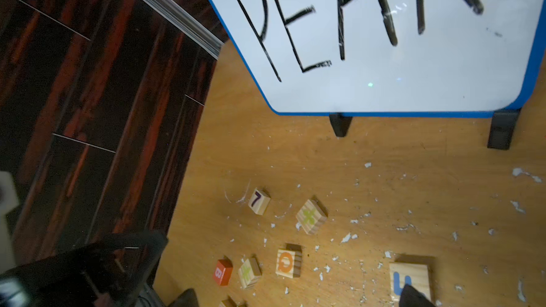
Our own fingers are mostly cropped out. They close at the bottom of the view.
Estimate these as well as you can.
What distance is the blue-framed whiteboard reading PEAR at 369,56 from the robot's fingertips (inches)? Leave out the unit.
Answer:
8.1
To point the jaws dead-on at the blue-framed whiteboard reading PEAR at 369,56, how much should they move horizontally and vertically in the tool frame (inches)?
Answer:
right by 2.9, up by 3.9
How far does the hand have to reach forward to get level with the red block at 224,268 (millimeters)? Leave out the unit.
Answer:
176
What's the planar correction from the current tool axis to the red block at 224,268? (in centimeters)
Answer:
left by 10.9, down by 17.8
